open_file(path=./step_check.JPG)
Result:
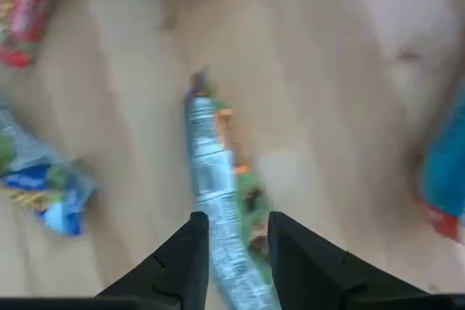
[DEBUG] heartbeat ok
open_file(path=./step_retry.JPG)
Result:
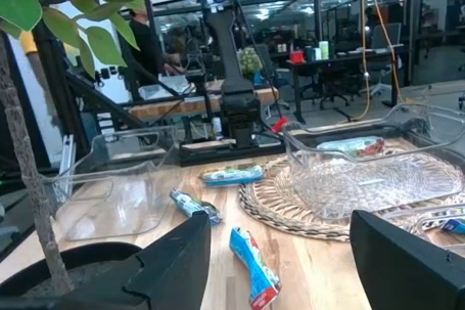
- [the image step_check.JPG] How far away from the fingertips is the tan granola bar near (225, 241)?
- roughly 39 millimetres
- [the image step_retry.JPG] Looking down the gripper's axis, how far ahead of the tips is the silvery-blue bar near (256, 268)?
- roughly 189 millimetres
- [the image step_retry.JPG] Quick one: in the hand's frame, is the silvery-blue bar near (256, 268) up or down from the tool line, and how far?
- down 157 millimetres
